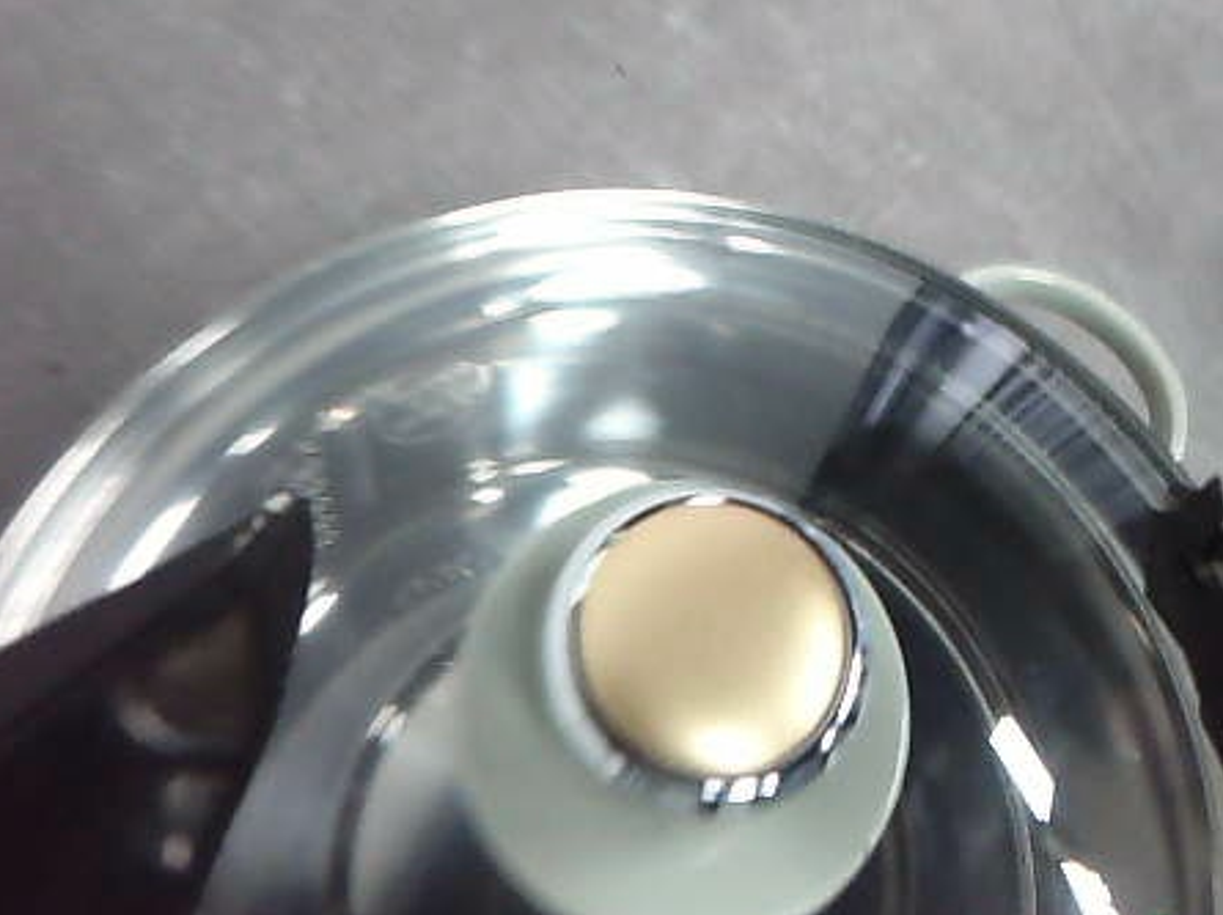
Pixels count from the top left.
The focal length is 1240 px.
**Question:** Compute the depth of the knob in camera coordinates.
**Answer:** 18 cm.

**Question:** How far away does the lid sit from the point where this was shot?
**Answer:** 30 cm.

**Question:** how wide the knob is?
**Answer:** 4 cm.

**Question:** Compute the norm of the vector from the knob near (x=713, y=652) to the lid near (x=556, y=336).
**Answer:** 13 cm.

